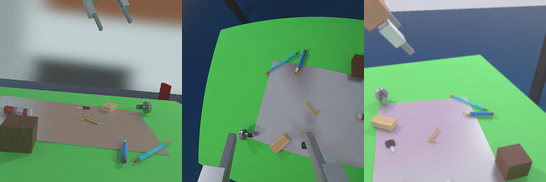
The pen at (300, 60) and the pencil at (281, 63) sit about 2.5 inches from each other.
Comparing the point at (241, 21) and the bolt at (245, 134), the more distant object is the point at (241, 21).
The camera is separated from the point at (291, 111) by 14.7 inches.
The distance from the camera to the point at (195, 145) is 56.6 inches.
